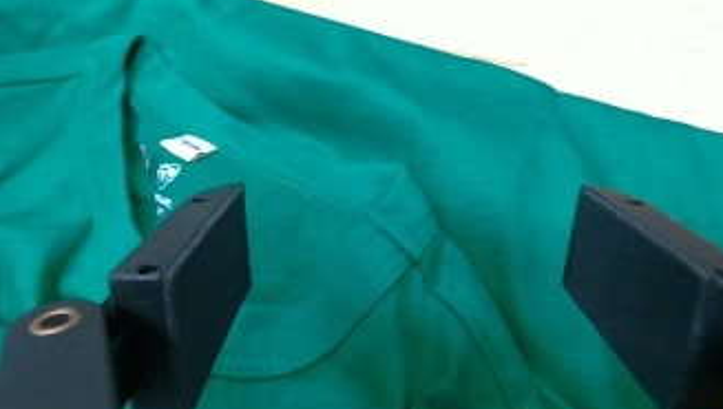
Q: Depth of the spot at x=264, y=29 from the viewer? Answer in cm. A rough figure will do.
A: 18cm
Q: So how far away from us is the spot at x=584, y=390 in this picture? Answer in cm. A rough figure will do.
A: 12cm
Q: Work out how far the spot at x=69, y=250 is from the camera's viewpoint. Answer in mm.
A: 146mm
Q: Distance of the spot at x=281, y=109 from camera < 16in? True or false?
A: True
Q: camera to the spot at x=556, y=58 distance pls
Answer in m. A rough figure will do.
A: 0.19m
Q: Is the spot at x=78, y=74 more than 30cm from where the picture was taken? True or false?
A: False
